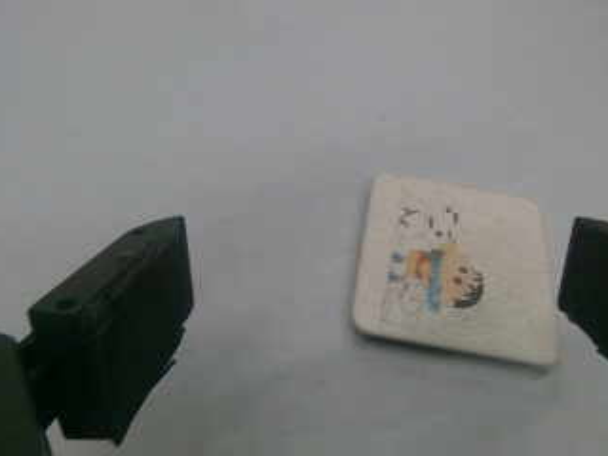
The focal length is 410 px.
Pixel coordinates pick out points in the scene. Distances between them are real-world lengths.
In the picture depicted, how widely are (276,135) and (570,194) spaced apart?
4.42 inches

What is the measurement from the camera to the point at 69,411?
6.4 centimetres

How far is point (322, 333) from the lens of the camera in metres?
0.118

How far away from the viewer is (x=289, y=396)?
4.27 inches

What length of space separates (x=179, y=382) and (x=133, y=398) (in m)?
0.042

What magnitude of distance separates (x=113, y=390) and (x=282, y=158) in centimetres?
10.5

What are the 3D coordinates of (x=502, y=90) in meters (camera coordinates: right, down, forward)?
(0.088, -0.061, 0.176)

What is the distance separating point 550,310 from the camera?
0.115m

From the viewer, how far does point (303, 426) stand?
105 millimetres

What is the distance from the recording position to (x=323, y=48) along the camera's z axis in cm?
19.1

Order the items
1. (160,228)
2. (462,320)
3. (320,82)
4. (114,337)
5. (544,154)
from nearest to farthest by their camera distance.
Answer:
(114,337), (160,228), (462,320), (544,154), (320,82)

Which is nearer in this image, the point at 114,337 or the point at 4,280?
the point at 114,337

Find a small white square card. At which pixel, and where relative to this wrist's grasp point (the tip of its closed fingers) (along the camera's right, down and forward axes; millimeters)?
(456, 280), offset (28, 8, 8)

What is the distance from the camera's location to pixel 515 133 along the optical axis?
16.2 centimetres

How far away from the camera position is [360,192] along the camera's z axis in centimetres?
14.5

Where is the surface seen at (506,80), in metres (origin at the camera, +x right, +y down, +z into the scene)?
(0.092, -0.067, 0.180)

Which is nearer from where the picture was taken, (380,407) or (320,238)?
(380,407)

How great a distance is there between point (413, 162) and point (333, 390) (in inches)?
3.45
